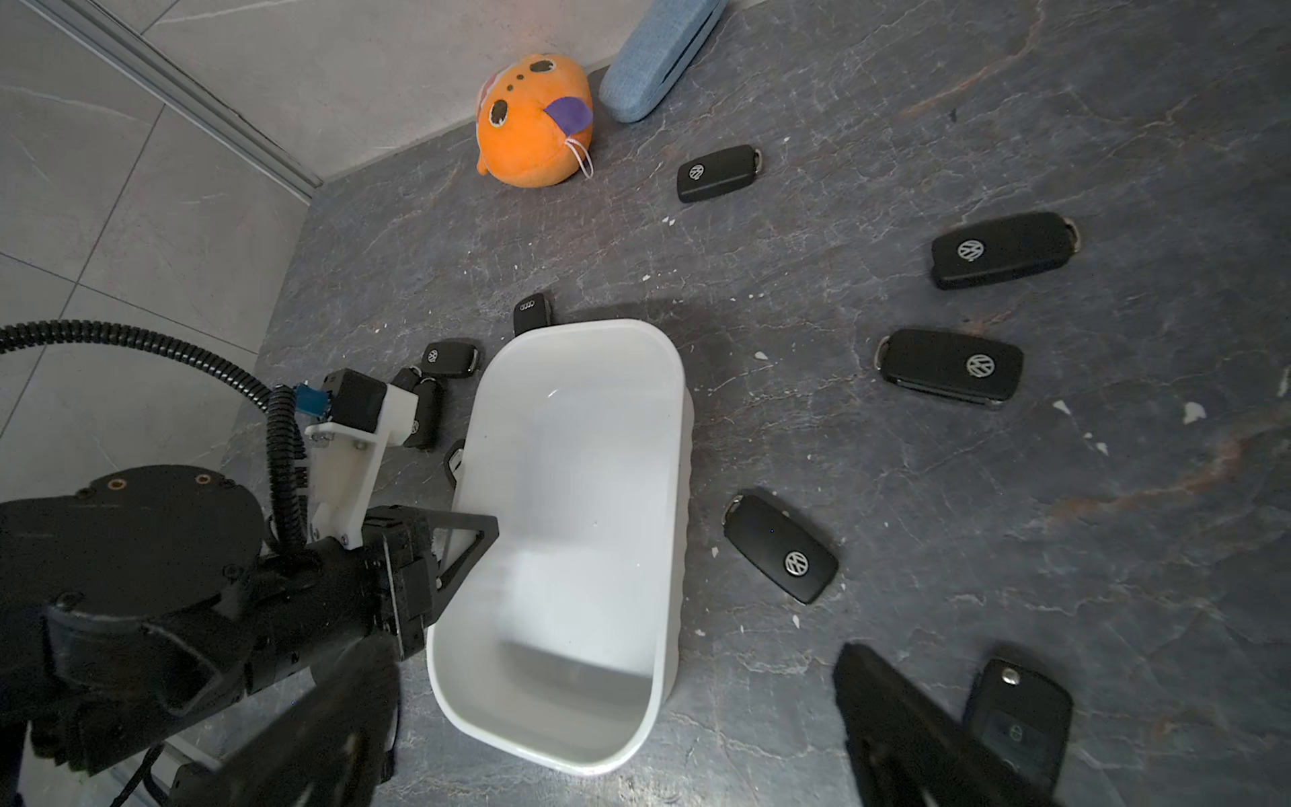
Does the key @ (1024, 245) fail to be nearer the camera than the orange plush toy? no
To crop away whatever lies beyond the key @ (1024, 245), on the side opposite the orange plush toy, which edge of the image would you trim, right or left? right
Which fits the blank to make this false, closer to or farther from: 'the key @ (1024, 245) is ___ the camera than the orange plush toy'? farther from
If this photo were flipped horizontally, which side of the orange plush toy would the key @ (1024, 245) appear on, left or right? left
